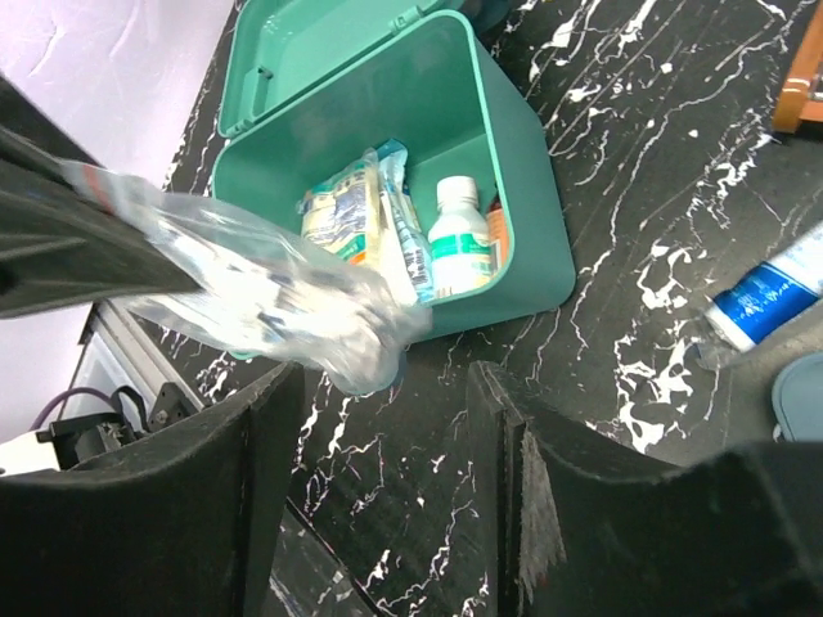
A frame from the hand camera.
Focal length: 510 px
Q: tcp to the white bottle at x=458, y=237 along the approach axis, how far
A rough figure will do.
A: About 17 cm, forward only.
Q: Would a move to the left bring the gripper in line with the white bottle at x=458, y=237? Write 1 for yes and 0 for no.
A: 0
